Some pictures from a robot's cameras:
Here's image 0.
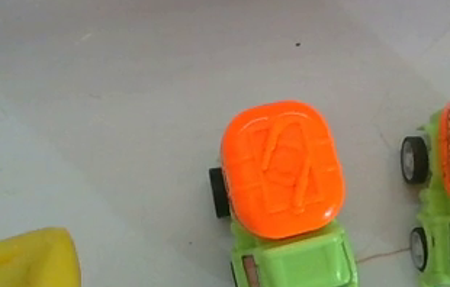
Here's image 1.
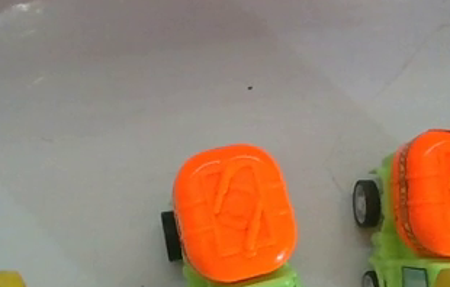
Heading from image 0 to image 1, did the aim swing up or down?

up

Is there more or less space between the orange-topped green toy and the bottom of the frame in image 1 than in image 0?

less

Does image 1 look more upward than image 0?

yes

